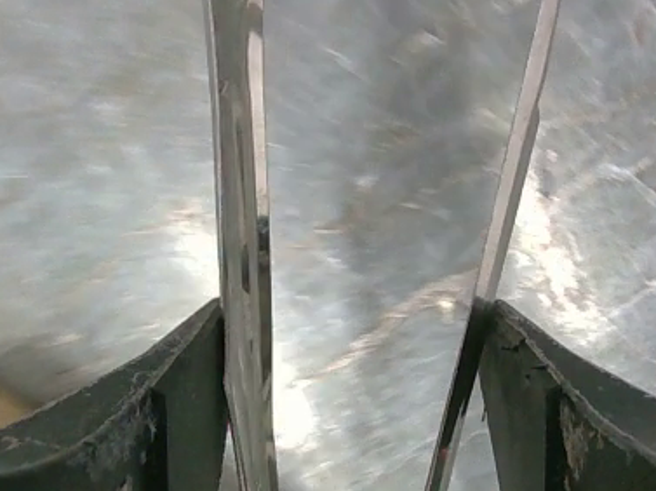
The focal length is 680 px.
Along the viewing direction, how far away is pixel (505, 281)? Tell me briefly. Depth: 20.6cm.
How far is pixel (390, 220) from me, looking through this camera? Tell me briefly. 20.7cm or so.
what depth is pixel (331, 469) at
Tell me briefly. Close to 22.7cm.
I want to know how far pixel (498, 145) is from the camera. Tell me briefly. Somewhere near 19.8cm.
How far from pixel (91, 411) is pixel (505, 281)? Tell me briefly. About 14.4cm.
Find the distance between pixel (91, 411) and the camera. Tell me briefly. The camera is 9.0cm from pixel (91, 411).
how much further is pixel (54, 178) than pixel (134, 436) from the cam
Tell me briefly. Roughly 13.4cm.
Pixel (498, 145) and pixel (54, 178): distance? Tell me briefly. 13.8cm or so.
